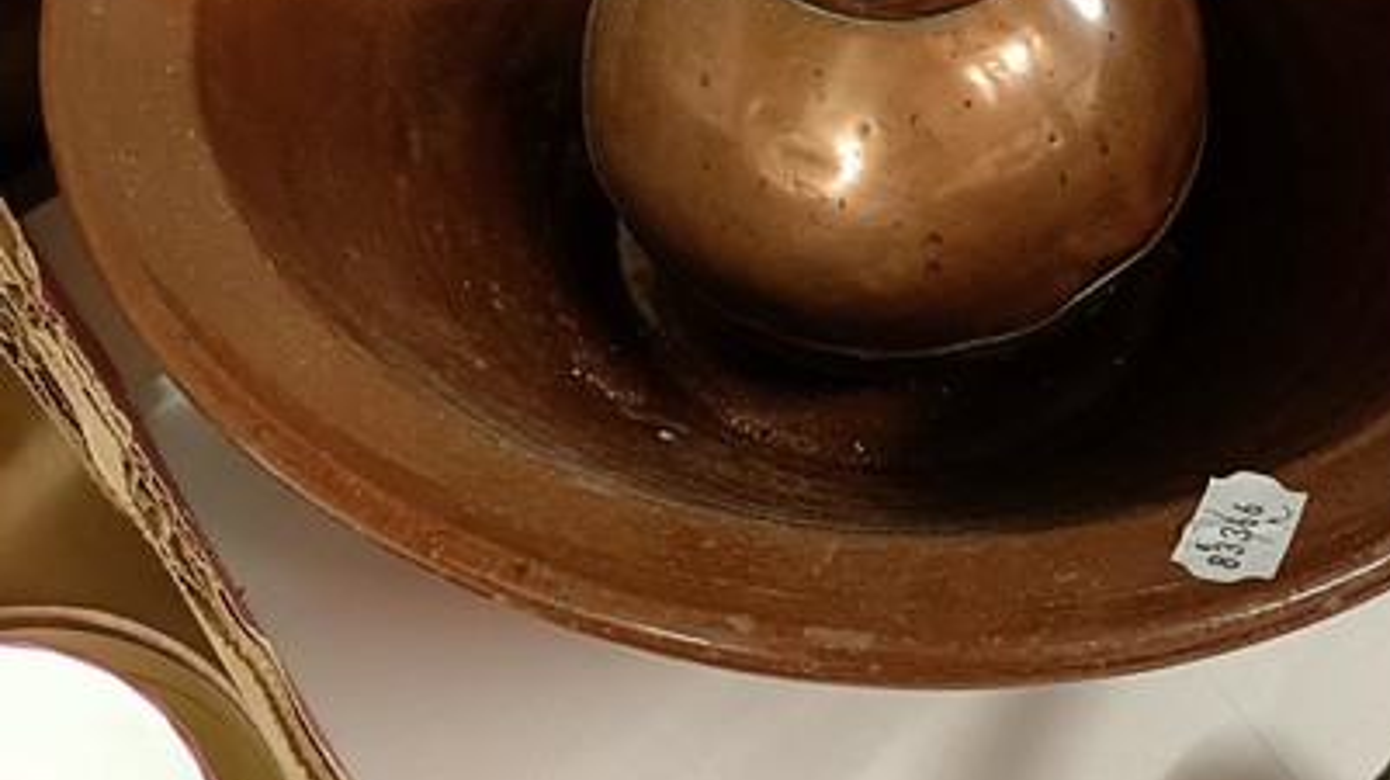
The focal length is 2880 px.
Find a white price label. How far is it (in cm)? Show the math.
Pixel: (1239, 528)
Endpoints: (1183, 566), (1298, 494)
Span in the image = sqrt((1298 - 1183)^2 + (566 - 494)^2) = 136 px
Actual span: about 2.5 cm
Depth = focal length * actual span / span in the image = 2880 * 2.5 / 136 = 52.9 cm
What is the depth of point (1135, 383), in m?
0.652
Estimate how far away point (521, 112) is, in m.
0.683
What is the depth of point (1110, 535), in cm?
53.4
